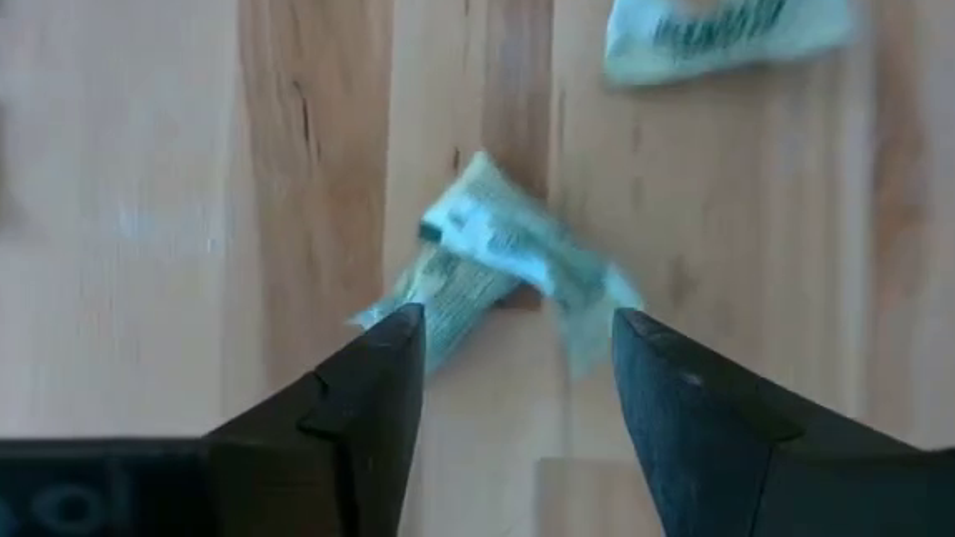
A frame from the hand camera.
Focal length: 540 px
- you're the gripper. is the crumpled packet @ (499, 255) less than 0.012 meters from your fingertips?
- nope
